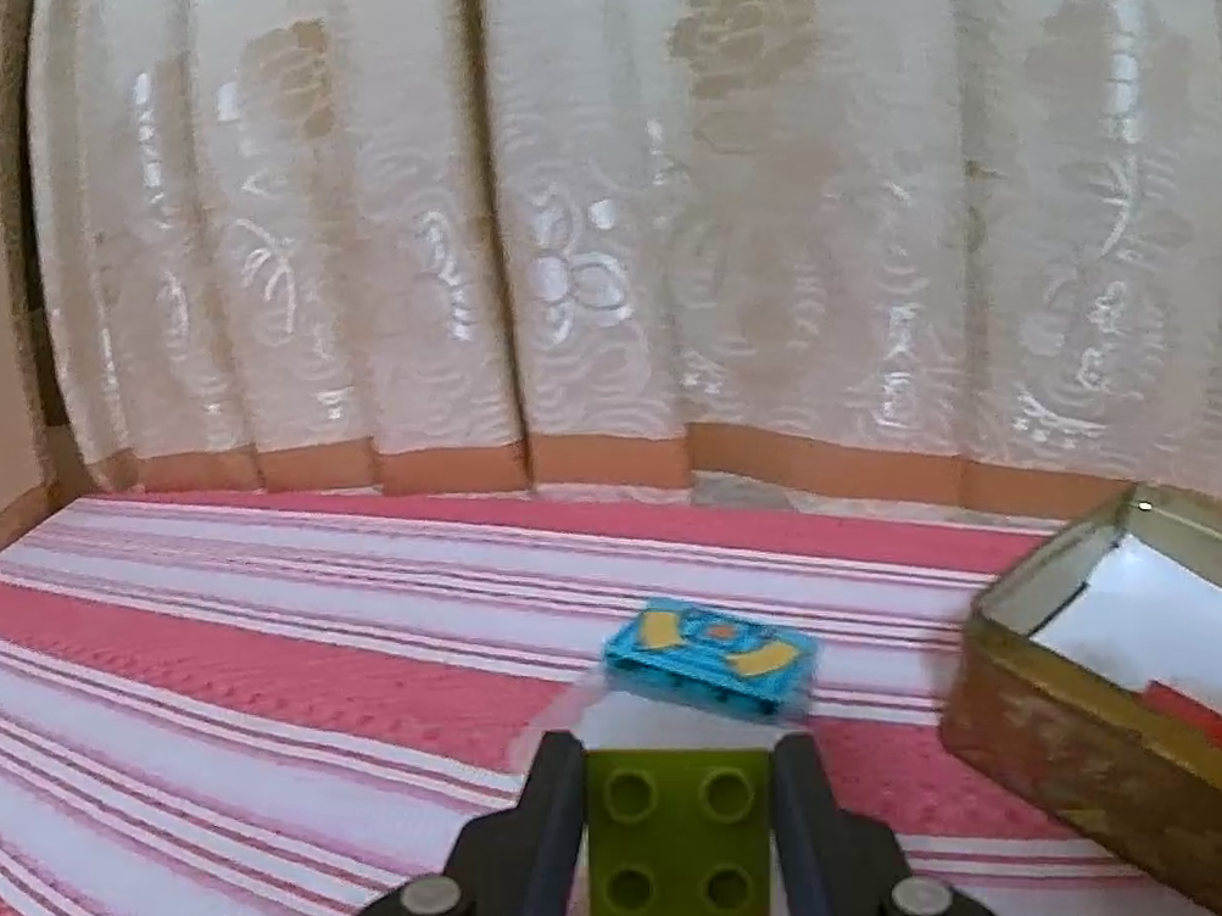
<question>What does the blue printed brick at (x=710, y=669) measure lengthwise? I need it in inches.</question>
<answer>2.6 inches</answer>
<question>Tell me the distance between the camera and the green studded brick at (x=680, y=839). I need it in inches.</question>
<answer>4.6 inches</answer>
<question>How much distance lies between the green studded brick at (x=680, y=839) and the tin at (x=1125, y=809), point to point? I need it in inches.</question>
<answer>6.1 inches</answer>
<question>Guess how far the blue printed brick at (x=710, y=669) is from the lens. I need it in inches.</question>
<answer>9.2 inches</answer>
